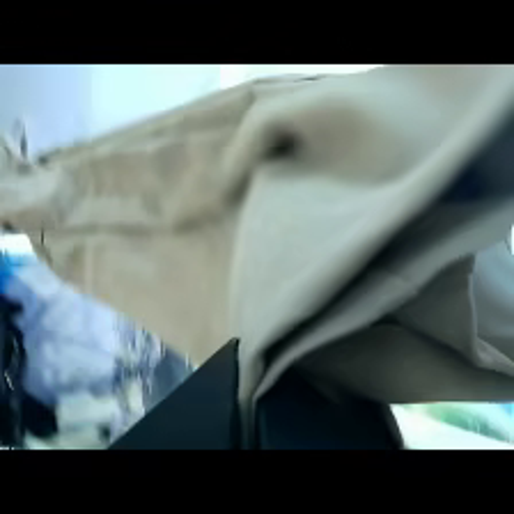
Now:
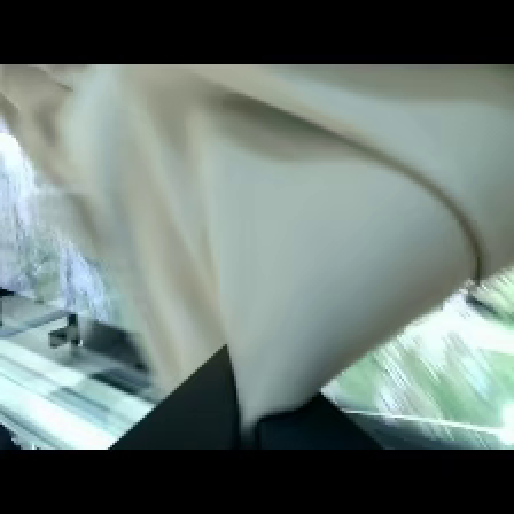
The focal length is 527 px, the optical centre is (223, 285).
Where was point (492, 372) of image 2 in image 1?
out of view
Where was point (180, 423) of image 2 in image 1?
on the gripper
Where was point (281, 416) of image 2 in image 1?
on the gripper
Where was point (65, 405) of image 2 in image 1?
out of view
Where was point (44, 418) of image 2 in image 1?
out of view
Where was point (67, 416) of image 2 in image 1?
out of view
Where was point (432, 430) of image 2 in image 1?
out of view
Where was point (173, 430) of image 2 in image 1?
on the gripper
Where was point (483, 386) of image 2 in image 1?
out of view
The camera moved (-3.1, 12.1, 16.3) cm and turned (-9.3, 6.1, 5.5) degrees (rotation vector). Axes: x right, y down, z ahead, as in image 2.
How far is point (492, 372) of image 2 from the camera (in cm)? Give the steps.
In image 1: out of view, so can't triangulate
Depth by eye ≈ 29.2 cm
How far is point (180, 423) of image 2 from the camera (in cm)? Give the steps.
In image 1: it moves with the camera, so can't triangulate
Depth by eye ≈ 10.9 cm
